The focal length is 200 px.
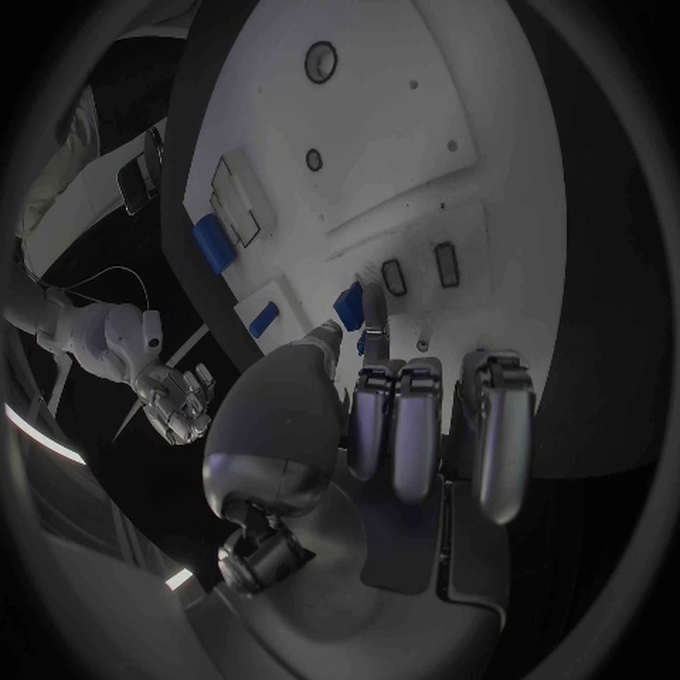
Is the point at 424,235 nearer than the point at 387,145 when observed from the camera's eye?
No

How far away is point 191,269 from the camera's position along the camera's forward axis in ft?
1.19

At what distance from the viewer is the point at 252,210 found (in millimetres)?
142

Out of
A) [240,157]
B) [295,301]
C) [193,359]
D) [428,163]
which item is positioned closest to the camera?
[428,163]

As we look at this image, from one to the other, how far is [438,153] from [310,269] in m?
0.13

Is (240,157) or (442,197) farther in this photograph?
(240,157)

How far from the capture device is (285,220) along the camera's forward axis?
0.15m

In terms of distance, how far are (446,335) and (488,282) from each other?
0.05 m

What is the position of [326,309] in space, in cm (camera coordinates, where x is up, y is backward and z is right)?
(2.6, -19.9, -1.7)

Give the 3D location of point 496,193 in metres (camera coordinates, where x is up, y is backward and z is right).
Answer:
(0.063, -0.071, 0.082)

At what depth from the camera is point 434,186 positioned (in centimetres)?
8.8

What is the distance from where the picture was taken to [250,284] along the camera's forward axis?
246 millimetres

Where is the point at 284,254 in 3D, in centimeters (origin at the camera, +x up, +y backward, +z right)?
(7.0, -18.1, -5.9)

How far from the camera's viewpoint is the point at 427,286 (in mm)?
120

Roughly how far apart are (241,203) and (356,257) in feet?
0.37

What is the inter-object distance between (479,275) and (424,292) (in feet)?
0.13

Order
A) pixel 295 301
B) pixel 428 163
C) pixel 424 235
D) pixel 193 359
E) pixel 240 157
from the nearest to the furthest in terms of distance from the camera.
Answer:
pixel 428 163 → pixel 424 235 → pixel 240 157 → pixel 295 301 → pixel 193 359

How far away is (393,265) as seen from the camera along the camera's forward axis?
0.403 ft

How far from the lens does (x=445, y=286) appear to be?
4.42 inches

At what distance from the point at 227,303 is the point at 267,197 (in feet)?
0.86

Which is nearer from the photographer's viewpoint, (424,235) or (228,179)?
(424,235)

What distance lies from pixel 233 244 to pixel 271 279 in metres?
0.07

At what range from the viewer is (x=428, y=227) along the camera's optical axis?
9.7 centimetres
